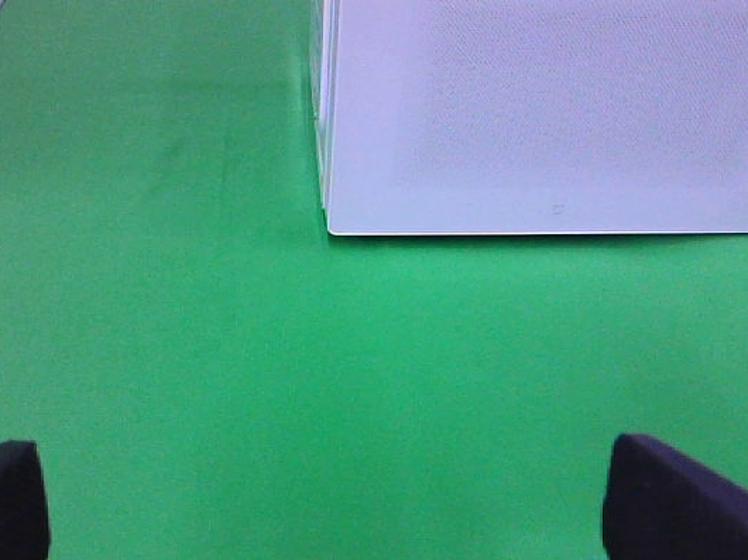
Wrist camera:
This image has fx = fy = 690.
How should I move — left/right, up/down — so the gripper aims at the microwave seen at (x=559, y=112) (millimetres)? About 159mm right and 29mm up.
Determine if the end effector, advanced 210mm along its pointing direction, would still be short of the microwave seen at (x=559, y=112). yes
